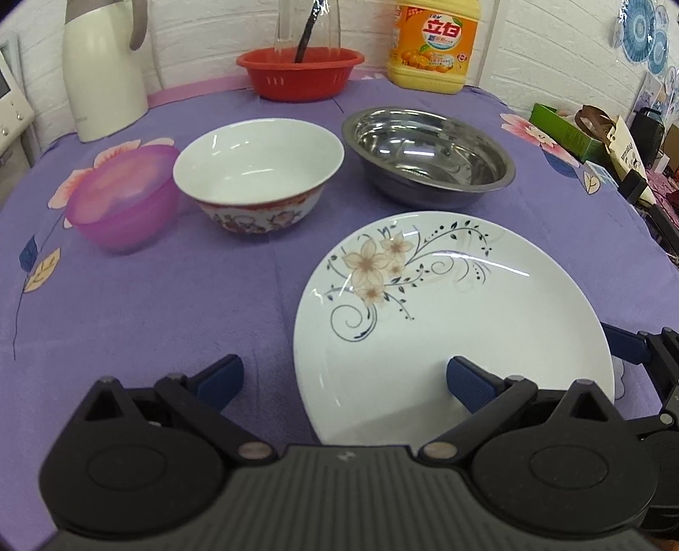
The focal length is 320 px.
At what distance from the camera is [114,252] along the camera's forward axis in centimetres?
18.8

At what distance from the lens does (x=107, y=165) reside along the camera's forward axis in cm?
19.2

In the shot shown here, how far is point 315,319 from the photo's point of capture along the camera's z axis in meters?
0.145

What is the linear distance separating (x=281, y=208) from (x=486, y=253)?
0.132 m

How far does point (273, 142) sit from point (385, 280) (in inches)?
5.55

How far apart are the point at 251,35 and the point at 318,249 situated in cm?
46.7

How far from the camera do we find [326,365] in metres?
0.136

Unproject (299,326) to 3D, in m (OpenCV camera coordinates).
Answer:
(-0.022, 0.019, 0.135)

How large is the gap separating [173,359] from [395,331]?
0.122 m

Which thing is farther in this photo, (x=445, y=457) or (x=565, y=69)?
(x=565, y=69)

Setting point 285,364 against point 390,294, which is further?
point 390,294

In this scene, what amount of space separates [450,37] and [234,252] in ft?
1.617

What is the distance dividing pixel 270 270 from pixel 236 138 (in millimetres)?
113

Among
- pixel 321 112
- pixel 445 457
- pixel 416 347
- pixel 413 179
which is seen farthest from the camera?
pixel 321 112

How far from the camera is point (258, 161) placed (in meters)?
0.228

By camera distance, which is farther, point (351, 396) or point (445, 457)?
point (351, 396)

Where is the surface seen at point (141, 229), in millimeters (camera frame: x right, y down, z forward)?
(-140, -35, 176)

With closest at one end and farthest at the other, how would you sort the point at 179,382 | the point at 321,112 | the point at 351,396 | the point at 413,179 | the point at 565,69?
the point at 179,382 < the point at 351,396 < the point at 413,179 < the point at 321,112 < the point at 565,69

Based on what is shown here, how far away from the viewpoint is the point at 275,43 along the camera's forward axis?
33.1cm

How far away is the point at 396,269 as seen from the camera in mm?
186

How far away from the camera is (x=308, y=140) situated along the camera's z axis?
8.60 inches

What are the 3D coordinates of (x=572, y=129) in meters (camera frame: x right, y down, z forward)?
(0.552, -0.379, 0.574)

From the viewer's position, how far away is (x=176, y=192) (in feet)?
0.634
